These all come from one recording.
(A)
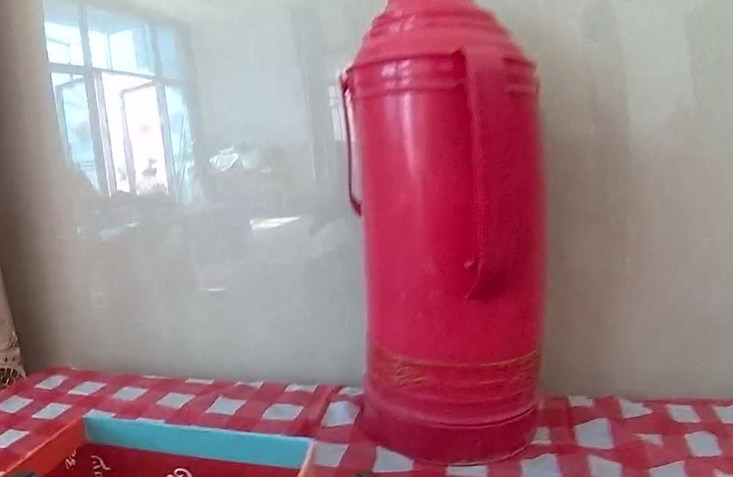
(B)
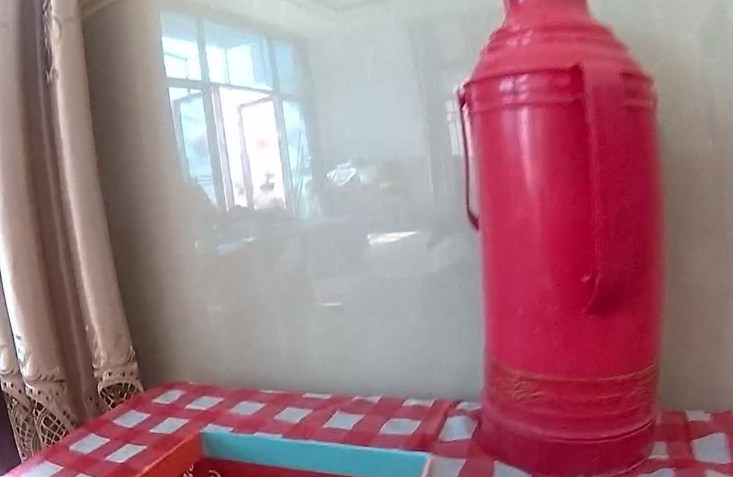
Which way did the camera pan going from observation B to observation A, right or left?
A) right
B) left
A
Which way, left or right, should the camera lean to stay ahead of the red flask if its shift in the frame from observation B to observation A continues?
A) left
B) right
A
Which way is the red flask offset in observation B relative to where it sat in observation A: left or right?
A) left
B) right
B
